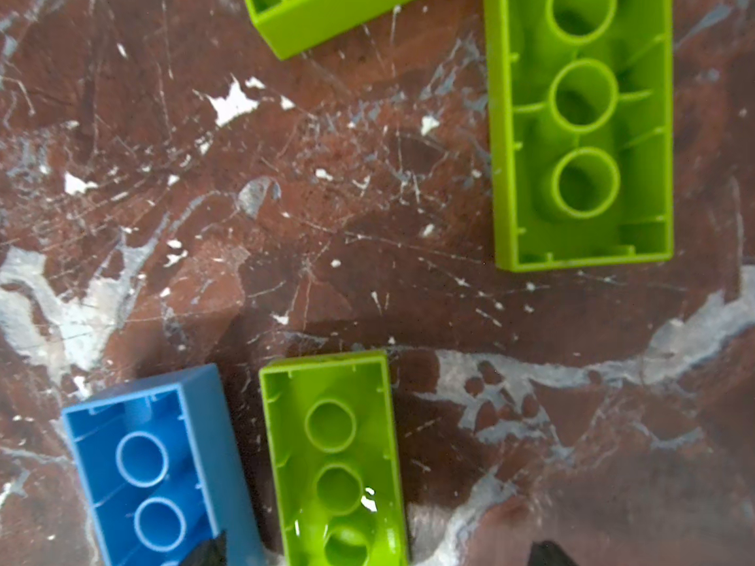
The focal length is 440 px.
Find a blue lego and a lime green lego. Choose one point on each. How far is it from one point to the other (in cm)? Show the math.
Blue lego: at (153, 437), depth ≈ 10.6 cm
Lime green lego: at (328, 396), depth ≈ 11.2 cm
Difference across the image ≈ 4.2 cm
Depth difference = 11.2 − 10.6 = 0.6 cm
Straight-line distance = √(difference across the image² + depth difference²) = √(4.2² + 0.6²) = 4.2 cm
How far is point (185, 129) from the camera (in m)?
0.119
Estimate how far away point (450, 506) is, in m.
0.124
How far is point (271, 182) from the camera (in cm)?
11.8
